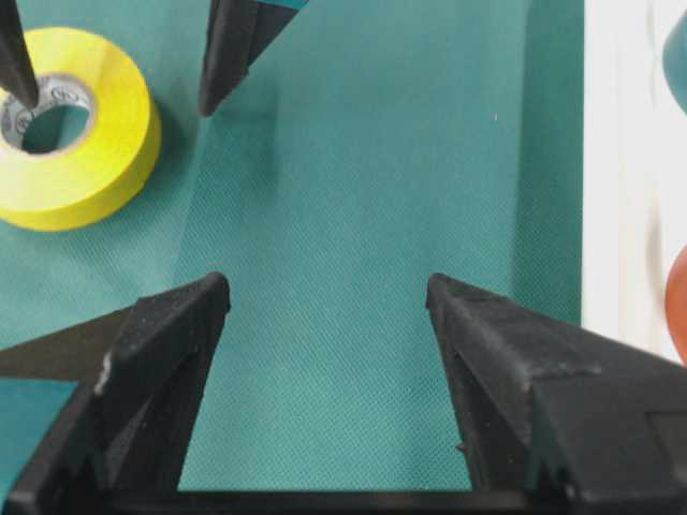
larger camera distance the spot at (184, 307) or the spot at (685, 261) ... spot at (685, 261)
camera proximity the spot at (590, 479) vs the yellow tape @ (74, 162) ... spot at (590, 479)
sensor-to-spot at (266, 420) distance (centimetres) ... 23.3
the spot at (580, 209) z distance from camera (centimetres) ... 25.5
